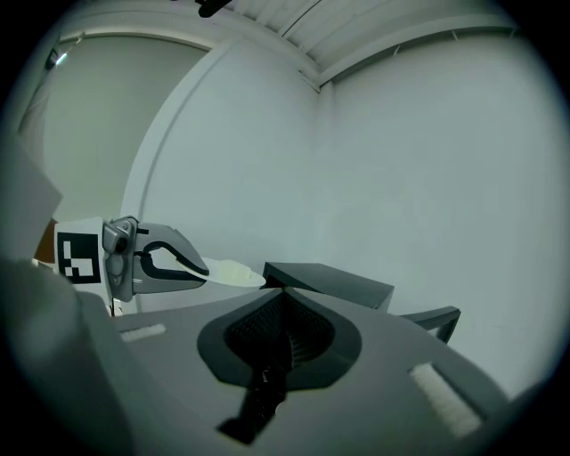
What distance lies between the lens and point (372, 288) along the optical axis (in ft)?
1.240

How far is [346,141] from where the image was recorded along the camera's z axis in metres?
0.775

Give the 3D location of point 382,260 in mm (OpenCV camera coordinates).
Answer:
(446, 163, 531)

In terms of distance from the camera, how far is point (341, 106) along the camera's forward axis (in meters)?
0.819

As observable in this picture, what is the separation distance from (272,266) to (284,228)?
1.348ft

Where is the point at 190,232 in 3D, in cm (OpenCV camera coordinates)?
(-45.2, 3.3, 56.1)

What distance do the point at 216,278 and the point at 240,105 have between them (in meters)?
0.942

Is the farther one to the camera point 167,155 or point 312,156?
point 312,156

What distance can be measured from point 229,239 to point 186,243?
53.7 centimetres

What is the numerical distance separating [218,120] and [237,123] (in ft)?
0.352

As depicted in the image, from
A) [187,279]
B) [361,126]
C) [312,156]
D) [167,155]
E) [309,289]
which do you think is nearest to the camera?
[187,279]

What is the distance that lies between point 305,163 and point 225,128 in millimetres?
580

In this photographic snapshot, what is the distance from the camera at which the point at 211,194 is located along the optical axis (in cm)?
60.7

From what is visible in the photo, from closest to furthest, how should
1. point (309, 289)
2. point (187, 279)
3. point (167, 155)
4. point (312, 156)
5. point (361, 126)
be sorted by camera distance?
point (187, 279) → point (309, 289) → point (167, 155) → point (361, 126) → point (312, 156)

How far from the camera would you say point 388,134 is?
55.8 cm

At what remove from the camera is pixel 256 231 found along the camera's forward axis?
29.51 inches

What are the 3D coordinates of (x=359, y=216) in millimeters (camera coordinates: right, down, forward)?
(392, -44, 663)

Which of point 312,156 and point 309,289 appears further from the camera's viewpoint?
point 312,156

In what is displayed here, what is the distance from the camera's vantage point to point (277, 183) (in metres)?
0.811

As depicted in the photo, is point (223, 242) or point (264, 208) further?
point (264, 208)

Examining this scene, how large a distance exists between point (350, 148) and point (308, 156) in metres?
0.313

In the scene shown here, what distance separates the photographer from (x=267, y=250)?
79.9 cm

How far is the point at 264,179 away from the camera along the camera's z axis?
0.762m
